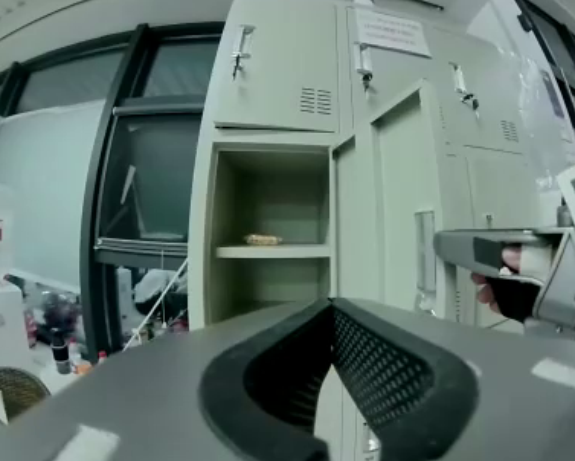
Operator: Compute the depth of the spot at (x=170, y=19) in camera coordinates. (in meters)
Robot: 1.147 m
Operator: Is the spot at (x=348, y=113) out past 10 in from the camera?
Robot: yep
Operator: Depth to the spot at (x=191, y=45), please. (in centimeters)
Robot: 132.0 cm
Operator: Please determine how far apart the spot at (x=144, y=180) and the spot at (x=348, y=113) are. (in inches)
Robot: 52.8 in
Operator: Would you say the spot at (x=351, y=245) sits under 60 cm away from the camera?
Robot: yep
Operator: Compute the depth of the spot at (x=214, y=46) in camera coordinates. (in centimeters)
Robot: 131.3 cm
